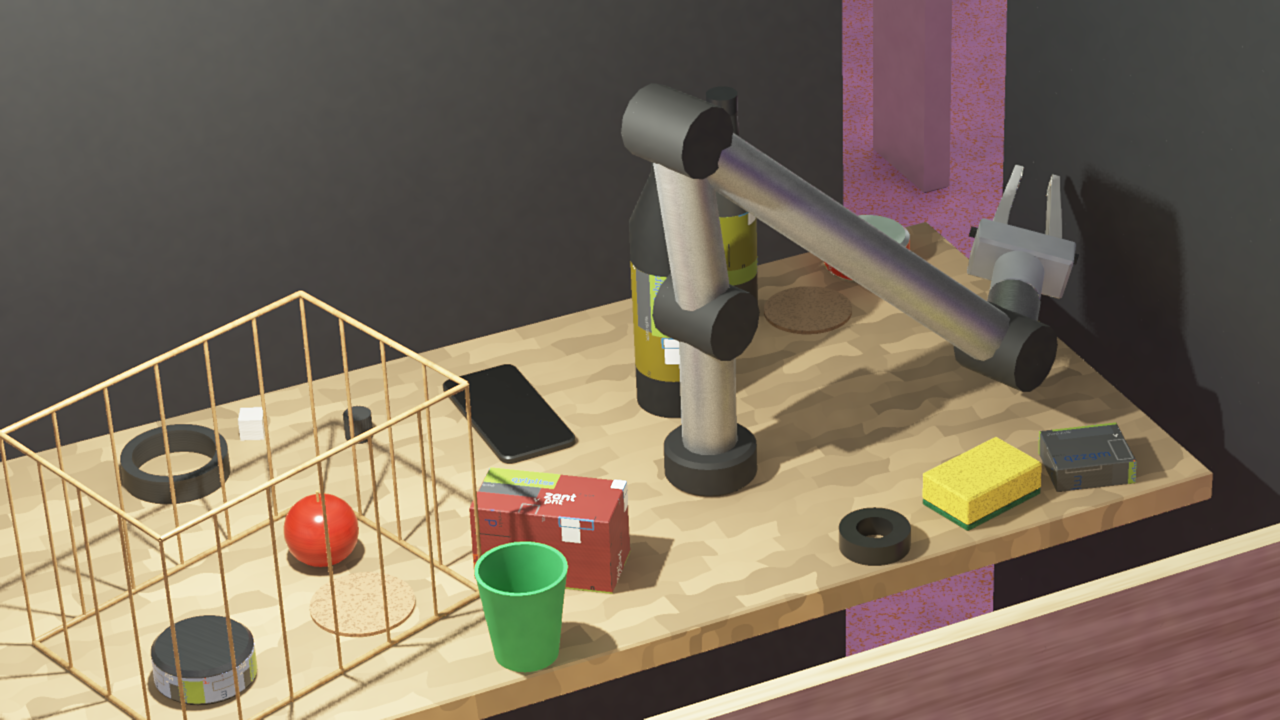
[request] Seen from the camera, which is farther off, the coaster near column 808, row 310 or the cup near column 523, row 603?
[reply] The coaster
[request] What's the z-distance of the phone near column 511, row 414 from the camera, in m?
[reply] 2.98 m
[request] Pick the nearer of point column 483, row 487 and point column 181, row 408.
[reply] Point column 483, row 487
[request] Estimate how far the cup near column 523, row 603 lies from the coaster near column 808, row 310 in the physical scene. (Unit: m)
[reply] 0.63 m
